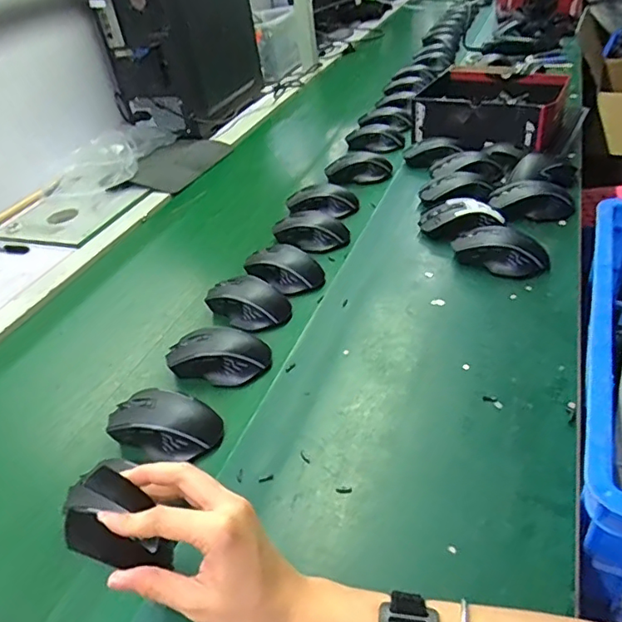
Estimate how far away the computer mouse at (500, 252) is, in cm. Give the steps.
Endpoints: (453, 253), (547, 253)
True size ≈ 12.1 cm
Size in the image = 547 − 453 = 94 px
Focal length ≈ 540 px
Distance = focal length × true size ÷ size in the image = 540 × 12.1 ÷ 94 = 69.5 cm
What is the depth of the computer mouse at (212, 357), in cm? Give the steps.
Endpoints: (173, 345), (270, 368)
True size ≈ 11.3 cm
Size in the image = √((270 − 173)² + (368 − 345)²) = 100 px
Distance = focal length × true size ÷ size in the image = 540 × 11.3 ÷ 100 = 61.0 cm
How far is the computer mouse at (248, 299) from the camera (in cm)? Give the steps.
Endpoints: (216, 284), (282, 325)
True size ≈ 9.9 cm
Size in the image = √((282 − 216)² + (325 − 284)²) = 78 px
Distance = focal length × true size ÷ size in the image = 540 × 9.9 ÷ 78 = 68.5 cm
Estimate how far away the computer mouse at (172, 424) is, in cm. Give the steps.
Endpoints: (108, 417), (223, 439)
True size ≈ 11.6 cm
Size in the image = √((223 − 108)² + (439 − 417)²) = 117 px
Distance = focal length × true size ÷ size in the image = 540 × 11.6 ÷ 117 = 53.5 cm
